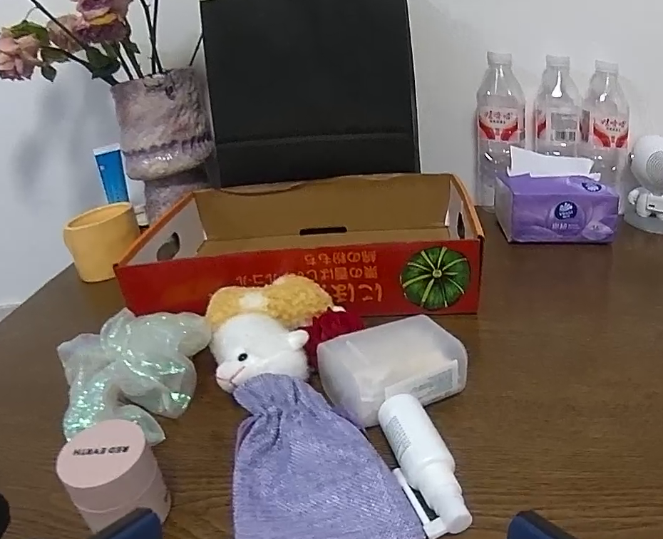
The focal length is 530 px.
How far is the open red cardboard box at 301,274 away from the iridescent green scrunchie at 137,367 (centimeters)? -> ~16.5 cm
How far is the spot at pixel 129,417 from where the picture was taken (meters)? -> About 0.332 m.
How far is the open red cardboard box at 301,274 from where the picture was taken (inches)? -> 17.9 in, roughly.
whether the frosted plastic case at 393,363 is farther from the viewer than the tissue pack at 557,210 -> no
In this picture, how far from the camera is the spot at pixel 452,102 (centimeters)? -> 71.9 cm or so.
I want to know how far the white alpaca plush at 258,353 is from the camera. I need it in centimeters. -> Its depth is about 34.8 cm.
